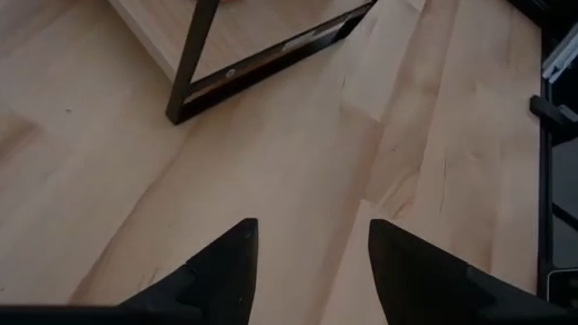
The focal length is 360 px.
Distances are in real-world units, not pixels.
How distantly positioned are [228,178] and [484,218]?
0.244m

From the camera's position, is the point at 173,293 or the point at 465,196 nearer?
the point at 173,293

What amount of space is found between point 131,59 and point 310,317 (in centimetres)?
21.1

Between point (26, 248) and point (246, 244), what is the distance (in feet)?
0.528

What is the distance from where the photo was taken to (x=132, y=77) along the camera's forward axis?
9.65 inches

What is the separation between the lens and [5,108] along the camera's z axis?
8.05 inches

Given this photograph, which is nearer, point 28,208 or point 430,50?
point 28,208

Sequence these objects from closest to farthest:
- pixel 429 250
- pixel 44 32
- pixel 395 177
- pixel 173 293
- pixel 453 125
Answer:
pixel 173 293, pixel 429 250, pixel 44 32, pixel 395 177, pixel 453 125

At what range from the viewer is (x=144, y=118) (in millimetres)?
237

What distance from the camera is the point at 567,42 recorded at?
1.619 feet

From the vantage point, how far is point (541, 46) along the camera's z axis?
532 mm

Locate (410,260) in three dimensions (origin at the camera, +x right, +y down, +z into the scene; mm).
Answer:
(27, 21, 78)

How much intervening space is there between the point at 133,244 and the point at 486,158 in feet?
1.117

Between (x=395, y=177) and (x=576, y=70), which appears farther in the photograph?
(x=576, y=70)

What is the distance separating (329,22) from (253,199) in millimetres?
152

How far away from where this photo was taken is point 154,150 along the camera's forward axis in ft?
0.759

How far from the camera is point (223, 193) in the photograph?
0.239m

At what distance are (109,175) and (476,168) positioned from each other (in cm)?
32.8

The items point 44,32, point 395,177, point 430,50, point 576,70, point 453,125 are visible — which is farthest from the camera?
point 576,70

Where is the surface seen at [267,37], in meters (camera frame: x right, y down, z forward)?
(-0.015, -0.086, 0.252)

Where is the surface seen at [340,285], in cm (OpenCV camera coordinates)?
(3.5, 8.5, 24.8)

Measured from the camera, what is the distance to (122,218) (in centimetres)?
20.7

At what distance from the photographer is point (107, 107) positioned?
0.753ft
